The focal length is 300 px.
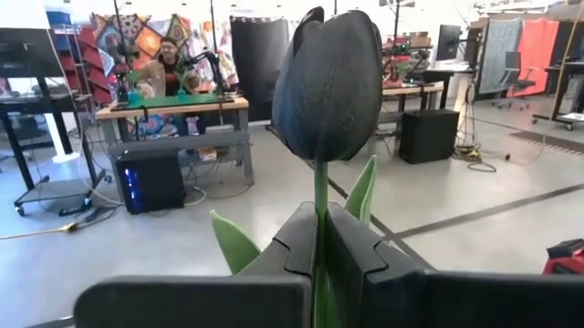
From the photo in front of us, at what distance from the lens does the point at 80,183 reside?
115.82 inches

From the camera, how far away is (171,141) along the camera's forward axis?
2.661 m

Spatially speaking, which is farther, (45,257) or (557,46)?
(557,46)

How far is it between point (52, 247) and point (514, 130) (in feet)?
18.998

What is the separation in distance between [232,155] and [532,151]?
12.050ft

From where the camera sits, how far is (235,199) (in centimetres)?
277.6

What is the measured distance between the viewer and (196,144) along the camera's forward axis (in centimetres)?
276.4

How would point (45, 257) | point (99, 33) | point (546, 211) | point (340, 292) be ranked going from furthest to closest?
1. point (99, 33)
2. point (546, 211)
3. point (45, 257)
4. point (340, 292)

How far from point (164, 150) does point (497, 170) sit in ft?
11.121

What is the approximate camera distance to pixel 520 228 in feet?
7.258

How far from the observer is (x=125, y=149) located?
8.339 ft

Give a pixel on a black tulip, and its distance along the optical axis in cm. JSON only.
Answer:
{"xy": [330, 82], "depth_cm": 8.4}

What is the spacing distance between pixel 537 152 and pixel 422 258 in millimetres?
2856

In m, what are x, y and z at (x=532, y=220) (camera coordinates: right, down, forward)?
(1.873, 0.427, 2.296)

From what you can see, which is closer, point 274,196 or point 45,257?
point 45,257

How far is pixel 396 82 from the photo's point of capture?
350.9 cm

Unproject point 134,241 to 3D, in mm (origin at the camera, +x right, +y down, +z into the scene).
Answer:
(-1193, 565, 2201)

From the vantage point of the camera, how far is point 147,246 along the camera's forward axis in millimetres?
2147
